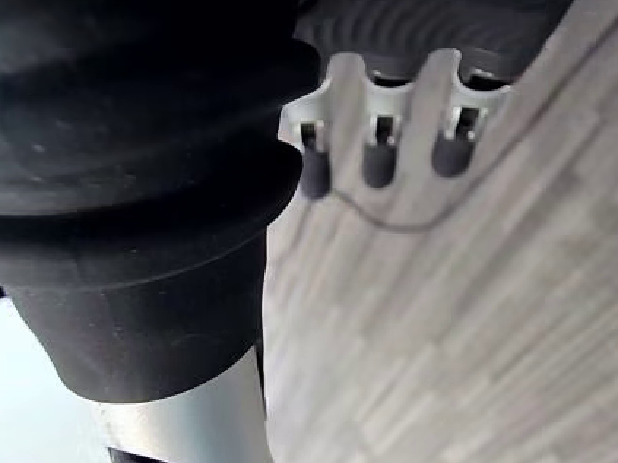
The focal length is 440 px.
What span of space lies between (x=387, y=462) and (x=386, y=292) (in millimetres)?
449

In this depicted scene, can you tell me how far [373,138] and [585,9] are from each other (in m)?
0.501

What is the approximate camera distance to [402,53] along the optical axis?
10.0cm

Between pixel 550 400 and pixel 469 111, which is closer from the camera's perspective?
pixel 469 111

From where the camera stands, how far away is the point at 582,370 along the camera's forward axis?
612 millimetres

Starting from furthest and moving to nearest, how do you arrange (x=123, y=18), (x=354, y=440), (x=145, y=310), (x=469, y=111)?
1. (x=354, y=440)
2. (x=469, y=111)
3. (x=145, y=310)
4. (x=123, y=18)

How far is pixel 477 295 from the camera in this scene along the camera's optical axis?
736 millimetres

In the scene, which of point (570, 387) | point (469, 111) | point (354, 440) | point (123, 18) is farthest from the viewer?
point (354, 440)

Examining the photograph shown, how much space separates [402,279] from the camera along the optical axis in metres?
0.878

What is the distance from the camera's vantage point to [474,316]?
0.753 m

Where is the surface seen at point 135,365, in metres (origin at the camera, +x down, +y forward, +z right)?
(0.020, 0.070, -0.026)

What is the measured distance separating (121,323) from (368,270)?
90.9 cm

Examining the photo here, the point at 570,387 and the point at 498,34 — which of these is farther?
the point at 570,387

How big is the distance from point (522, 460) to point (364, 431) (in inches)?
17.65

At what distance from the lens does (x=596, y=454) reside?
0.621 m

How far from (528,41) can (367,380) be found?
1.037 meters

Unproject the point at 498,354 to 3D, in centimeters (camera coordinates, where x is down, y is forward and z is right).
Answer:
(20.8, 72.6, 32.3)

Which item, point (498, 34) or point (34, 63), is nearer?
point (34, 63)

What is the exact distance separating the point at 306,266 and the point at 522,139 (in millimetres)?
681

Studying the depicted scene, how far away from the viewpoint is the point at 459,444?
851mm

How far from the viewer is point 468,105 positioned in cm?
16.2

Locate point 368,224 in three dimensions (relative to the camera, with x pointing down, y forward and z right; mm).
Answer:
(-16, 923, 128)

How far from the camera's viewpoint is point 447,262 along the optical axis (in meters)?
0.773
